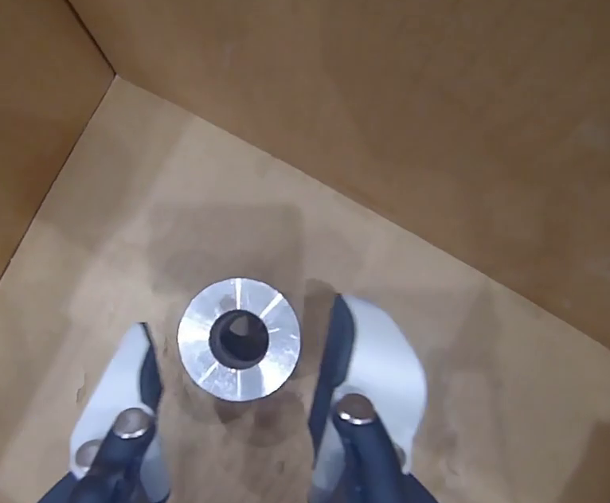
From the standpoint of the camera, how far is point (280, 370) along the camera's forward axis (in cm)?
11.8

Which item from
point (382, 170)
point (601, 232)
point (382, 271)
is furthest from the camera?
point (382, 271)

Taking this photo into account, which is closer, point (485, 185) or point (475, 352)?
point (485, 185)

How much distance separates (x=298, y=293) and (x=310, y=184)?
0.048 meters

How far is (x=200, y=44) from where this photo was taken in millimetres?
124

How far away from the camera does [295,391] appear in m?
0.162

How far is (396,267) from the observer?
0.565 feet

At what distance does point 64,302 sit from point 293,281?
10.5 cm

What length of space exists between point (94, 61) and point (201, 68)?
0.201ft

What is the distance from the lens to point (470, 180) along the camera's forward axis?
0.118 m

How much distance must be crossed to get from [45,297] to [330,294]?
129 millimetres

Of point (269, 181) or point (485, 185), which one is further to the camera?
point (269, 181)

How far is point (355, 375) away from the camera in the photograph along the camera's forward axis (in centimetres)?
8.5

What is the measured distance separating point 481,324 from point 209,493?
0.455 ft

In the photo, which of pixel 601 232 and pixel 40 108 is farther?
pixel 40 108

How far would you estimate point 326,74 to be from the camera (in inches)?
4.25

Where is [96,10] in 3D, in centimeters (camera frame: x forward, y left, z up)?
(13.4, 7.2, 8.4)

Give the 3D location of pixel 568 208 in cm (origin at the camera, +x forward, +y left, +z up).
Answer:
(10.6, -6.6, 1.0)

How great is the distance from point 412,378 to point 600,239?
0.065m

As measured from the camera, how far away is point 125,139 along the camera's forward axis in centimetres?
17.4

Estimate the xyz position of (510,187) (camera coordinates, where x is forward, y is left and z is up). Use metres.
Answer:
(0.111, -0.054, 0.016)

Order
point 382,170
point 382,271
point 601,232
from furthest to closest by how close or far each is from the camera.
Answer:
point 382,271
point 382,170
point 601,232

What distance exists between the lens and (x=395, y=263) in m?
0.172
